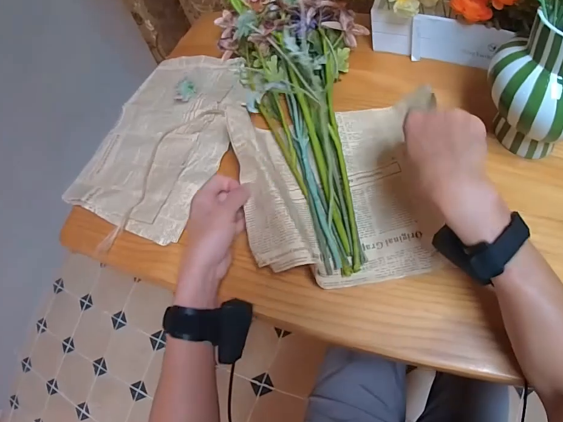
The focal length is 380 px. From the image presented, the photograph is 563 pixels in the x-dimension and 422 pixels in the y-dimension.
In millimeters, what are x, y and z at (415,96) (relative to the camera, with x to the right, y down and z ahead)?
(196, -167, 504)

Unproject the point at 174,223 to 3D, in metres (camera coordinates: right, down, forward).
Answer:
(-0.146, 0.016, 0.497)

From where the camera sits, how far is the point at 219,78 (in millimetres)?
623

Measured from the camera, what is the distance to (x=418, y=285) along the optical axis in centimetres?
40.0

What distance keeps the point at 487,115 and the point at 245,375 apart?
1003 mm

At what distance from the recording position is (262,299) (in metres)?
0.431

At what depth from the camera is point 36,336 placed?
137.5cm

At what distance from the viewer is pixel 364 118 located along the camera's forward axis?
0.523 meters

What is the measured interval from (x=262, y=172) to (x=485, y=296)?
0.979 ft

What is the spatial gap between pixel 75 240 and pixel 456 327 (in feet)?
1.776

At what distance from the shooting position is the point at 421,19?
0.500m

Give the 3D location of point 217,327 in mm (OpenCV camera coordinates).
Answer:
(-68, 124, 383)

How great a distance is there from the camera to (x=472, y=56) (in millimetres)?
521

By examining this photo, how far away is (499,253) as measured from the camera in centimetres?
26.4

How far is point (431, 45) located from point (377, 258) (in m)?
0.366

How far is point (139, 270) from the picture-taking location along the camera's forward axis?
49.9 centimetres

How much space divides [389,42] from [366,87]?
0.300 feet
